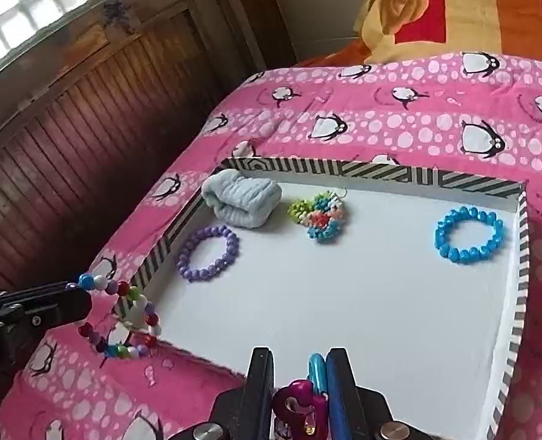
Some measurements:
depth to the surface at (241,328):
31 cm
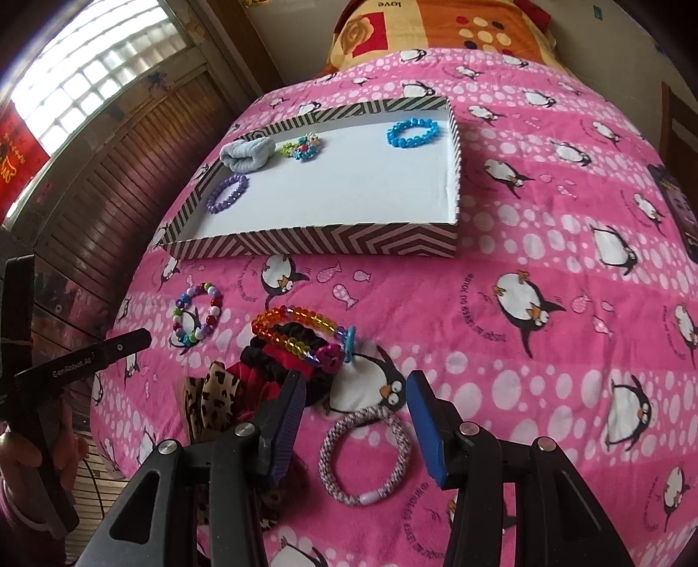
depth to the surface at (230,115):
57 cm
